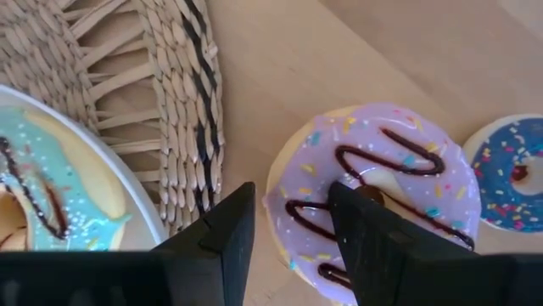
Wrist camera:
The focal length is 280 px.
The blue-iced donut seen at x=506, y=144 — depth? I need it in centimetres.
Approximately 11.6 centimeters.

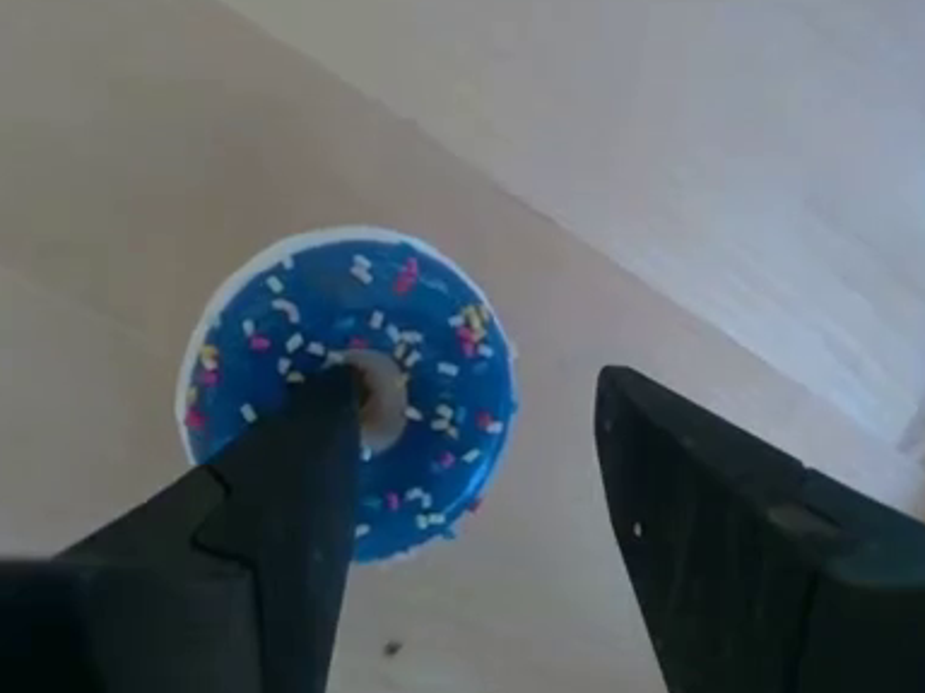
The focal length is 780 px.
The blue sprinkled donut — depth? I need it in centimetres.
Approximately 10.3 centimeters.

